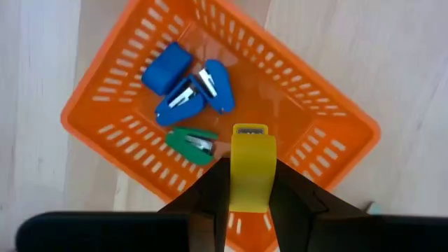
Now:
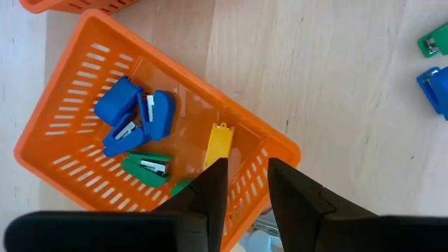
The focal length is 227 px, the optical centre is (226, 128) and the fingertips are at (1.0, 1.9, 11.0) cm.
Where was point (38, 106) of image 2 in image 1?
[92, 65]
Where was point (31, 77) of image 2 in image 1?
[61, 37]
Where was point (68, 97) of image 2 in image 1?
[120, 59]
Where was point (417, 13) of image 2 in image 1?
out of view
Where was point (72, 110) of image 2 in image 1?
[120, 75]
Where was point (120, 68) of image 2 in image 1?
[170, 33]
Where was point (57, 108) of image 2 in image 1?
[109, 70]
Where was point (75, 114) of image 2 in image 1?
[122, 79]
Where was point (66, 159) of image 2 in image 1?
[110, 128]
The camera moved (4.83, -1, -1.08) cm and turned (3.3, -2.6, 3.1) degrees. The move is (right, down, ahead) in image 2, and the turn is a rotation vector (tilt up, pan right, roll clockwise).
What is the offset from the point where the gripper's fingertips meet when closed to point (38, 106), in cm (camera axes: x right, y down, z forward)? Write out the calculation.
Same point in image 1: (92, 65)
Lens distortion: small
With the camera's turn undone = (92, 65) rotated by (-3.3, 2.6, -3.1) degrees = (104, 87)
Shift in x = 104 - 38 = 66 px
Pixels from centre = 104 - 226 = -122 px
Depth = (focal length * move right - pixels from centre * move ahead) / shift = (227 * 4.83 - (-122) * (-1.08)) / 66 = (1096.41 - 131.76) / 66 = 964.65 / 66 = 14.6 cm
Right of the camera = (x - centre x) * depth / focal length = (38 - 226) * 14.6 / 227 = -12.1 cm
Down from the camera = (y - centre y) * depth / focal length = (106 - 128) * 14.6 / 227 = -1.4 cm
Offset = (right, down, depth) - fingertips = (-12.1, -1.4, 14.6) - (1.0, 1.9, 11.0) = (-13.1, -3.3, 3.6) cm
If I closed now, would that point be between the fingertips? no
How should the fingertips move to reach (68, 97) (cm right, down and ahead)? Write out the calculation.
Same point in image 1: (120, 59)
Lens distortion: small
With the camera's turn undone = (120, 59) rotated by (-3.3, 2.6, -3.1) degrees = (131, 80)
Shift in x = 131 - 68 = 63 px
Pixels from centre = 131 - 226 = -95 px
Depth = (focal length * move right - pixels from centre * move ahead) / shift = (227 * 4.83 - (-95) * (-1.08)) / 63 = (1096.41 - 102.6) / 63 = 993.81 / 63 = 15.8 cm
Right of the camera = (x - centre x) * depth / focal length = (68 - 226) * 15.8 / 227 = -11.0 cm
Down from the camera = (y - centre y) * depth / focal length = (97 - 128) * 15.8 / 227 = -2.2 cm
Offset = (right, down, depth) - fingertips = (-11.0, -2.2, 15.8) - (1.0, 1.9, 11.0) = (-12.0, -4.1, 4.8) cm
If I closed now, would that point be between the fingertips? no
